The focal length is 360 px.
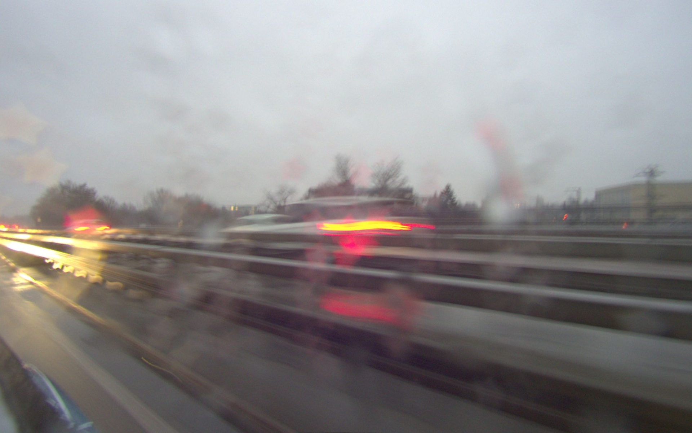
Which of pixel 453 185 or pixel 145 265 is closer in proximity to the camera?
pixel 453 185

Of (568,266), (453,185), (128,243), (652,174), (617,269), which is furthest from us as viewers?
(652,174)

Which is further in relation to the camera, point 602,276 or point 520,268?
point 520,268

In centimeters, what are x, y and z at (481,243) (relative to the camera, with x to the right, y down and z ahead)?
(139, 27, 356)

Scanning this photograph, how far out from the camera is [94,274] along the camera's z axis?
29.7 ft

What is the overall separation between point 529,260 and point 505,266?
1.13ft

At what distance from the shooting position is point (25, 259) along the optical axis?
1256 centimetres

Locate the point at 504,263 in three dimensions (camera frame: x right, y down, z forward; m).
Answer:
(1.75, 0.50, 3.84)

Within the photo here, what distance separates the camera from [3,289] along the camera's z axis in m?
7.82

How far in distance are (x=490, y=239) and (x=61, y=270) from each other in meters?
11.3

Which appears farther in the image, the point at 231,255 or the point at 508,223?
the point at 231,255

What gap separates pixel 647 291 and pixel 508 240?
3.74 feet

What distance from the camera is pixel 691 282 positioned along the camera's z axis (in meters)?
2.94

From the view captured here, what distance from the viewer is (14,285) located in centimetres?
838

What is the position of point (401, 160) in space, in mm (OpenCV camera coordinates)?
(1165, -1025, 6913)

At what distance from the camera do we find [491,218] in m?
3.57

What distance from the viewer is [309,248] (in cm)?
825

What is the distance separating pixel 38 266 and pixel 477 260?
13.5 metres

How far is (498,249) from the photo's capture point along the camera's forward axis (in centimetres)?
355

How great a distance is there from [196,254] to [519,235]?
653cm

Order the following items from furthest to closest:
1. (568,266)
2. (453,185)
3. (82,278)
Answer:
(82,278) > (453,185) > (568,266)

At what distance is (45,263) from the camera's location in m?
11.8

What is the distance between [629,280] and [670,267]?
372 millimetres
